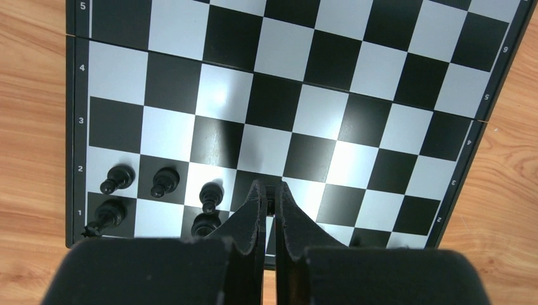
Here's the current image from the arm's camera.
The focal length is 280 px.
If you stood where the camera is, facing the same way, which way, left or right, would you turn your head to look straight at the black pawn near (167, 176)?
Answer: left
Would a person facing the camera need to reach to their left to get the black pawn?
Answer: no
